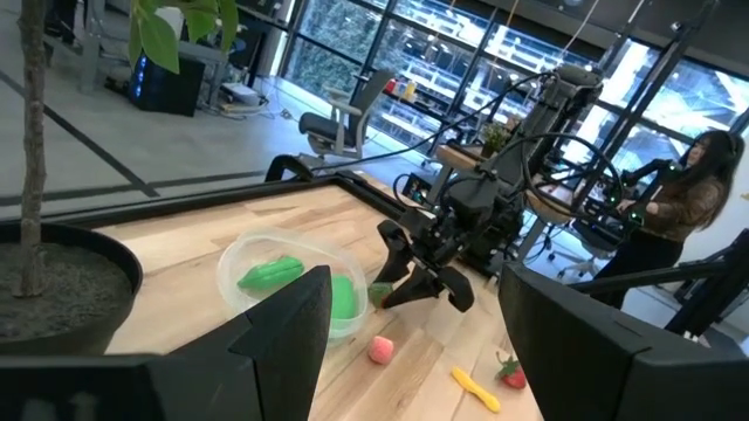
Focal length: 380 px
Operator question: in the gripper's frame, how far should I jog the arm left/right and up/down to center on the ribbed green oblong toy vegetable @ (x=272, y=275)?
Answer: You'd move 138 millimeters to the left and 168 millimeters down.
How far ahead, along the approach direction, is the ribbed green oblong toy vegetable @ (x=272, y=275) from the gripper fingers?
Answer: 305 millimeters.
